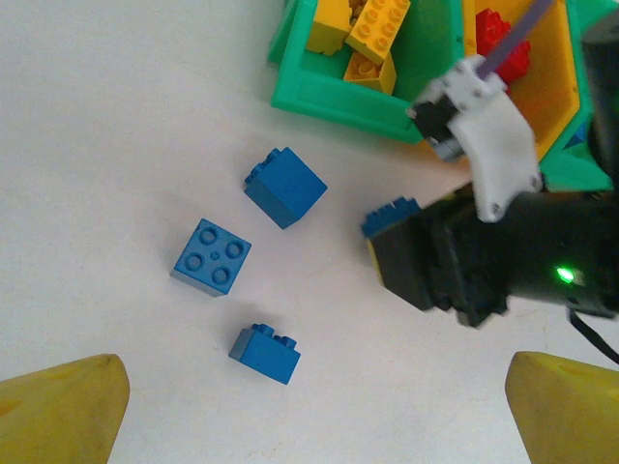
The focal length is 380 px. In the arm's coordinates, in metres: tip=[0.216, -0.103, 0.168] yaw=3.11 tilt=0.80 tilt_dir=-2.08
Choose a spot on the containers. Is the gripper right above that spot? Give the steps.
Containers: at (329, 97)
Where the gripper would land: (207, 346)
Gap right in the picture ≈ 0.066 m
Gap up in the picture ≈ 0.162 m
Picture right, in the arm's axes = (cos(yaw), sin(yaw)) = (cos(3.11), sin(3.11)) = (-1.000, 0.032)
Picture up, in the arm's axes = (-sin(yaw), cos(yaw)) = (-0.032, -1.000)
Move = gap right × picture right + gap up × picture up = 0.066 × (-1.000, 0.032) + 0.162 × (-0.032, -1.000) = (-0.071, -0.160) m
New position = tip + move = (0.216, -0.103) + (-0.071, -0.160) = (0.145, -0.263) m
Distance to move = √((-0.071)² + (-0.160)²) = 0.175 m
Lined up (within 0.02 m)? 0.175 ≥ 0.02, so no
